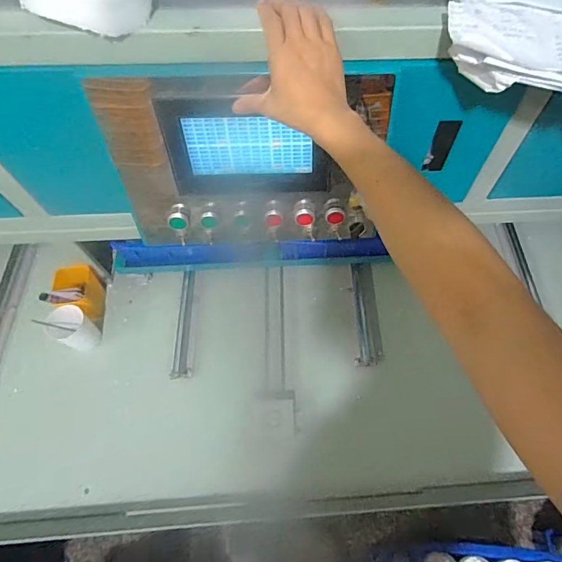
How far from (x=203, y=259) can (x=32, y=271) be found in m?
0.36

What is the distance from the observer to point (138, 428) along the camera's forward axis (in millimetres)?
856

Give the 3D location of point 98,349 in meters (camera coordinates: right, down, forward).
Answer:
(-0.347, 0.122, 0.895)

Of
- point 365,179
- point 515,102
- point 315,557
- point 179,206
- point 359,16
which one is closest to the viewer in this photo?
point 365,179

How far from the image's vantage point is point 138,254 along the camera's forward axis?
0.84 m

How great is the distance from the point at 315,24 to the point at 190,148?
0.21 metres

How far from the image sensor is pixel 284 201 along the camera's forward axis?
1.975ft

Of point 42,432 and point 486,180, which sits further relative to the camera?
point 42,432

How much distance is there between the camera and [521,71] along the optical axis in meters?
0.34

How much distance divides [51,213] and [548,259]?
980 millimetres

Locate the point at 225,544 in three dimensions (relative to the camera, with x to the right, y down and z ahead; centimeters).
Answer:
(-12.9, 64.9, 121.2)

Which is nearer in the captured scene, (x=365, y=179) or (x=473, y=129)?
(x=365, y=179)

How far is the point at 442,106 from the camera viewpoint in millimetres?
494

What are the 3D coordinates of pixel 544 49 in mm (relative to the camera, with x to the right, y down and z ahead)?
(252, -221, 360)

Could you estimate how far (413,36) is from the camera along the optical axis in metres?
0.41

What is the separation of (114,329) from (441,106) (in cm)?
73.7

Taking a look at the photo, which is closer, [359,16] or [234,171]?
[359,16]

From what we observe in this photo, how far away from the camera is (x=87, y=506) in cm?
80.3

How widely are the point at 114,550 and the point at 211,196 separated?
105.4 centimetres

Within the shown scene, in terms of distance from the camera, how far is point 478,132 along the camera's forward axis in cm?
54.2

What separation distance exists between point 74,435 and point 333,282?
55.3 centimetres

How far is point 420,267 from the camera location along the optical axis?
1.087 ft

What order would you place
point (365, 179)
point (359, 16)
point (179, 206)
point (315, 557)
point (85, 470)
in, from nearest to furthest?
point (365, 179) → point (359, 16) → point (179, 206) → point (85, 470) → point (315, 557)
